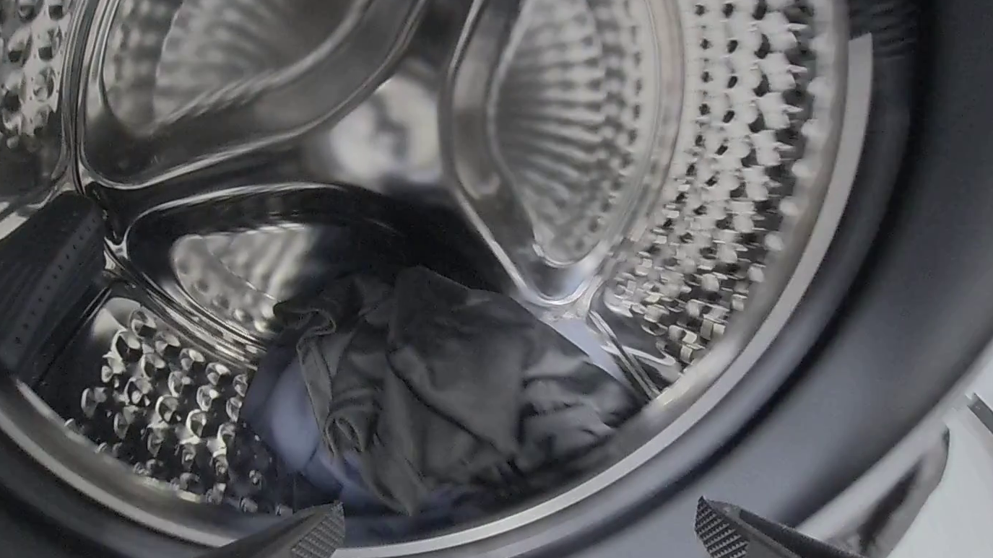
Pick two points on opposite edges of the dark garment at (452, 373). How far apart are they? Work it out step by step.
Real size: about 13.0 cm
Edges: (402, 513), (482, 291)
Apparent size = sqrt((482 - 402)^2 + (513 - 291)^2) = 236 px
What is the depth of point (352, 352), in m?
0.192
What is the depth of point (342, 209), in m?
0.267
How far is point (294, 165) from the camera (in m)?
0.231
